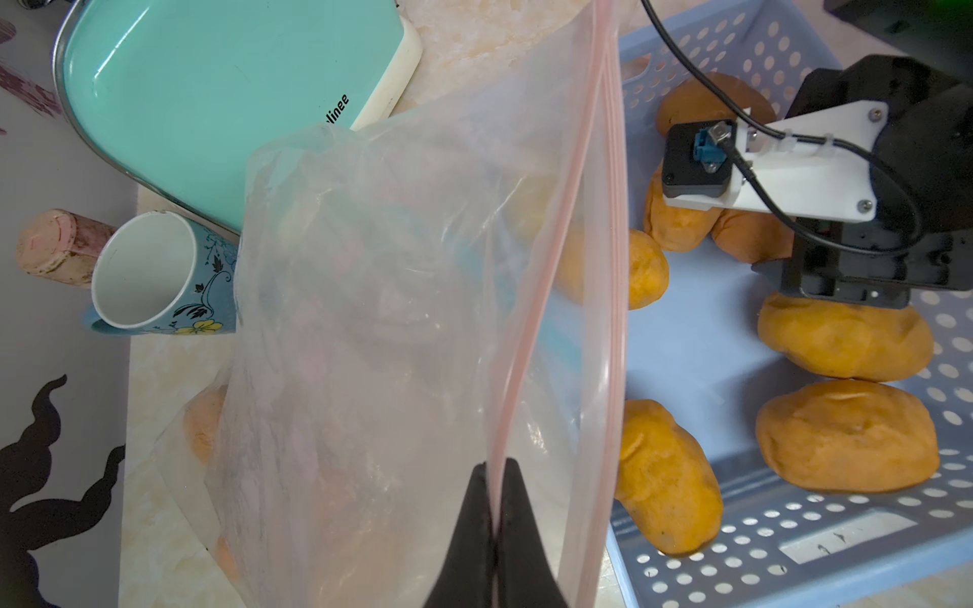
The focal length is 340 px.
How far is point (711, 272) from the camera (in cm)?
28.6
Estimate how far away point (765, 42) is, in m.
0.269
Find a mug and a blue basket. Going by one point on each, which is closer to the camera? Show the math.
Mug: at (167, 262), depth ~ 25.9 cm
Blue basket: at (802, 547), depth ~ 19.3 cm
Depths: 19.3 < 25.9
Closer to the camera: blue basket
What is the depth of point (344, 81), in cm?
29.6
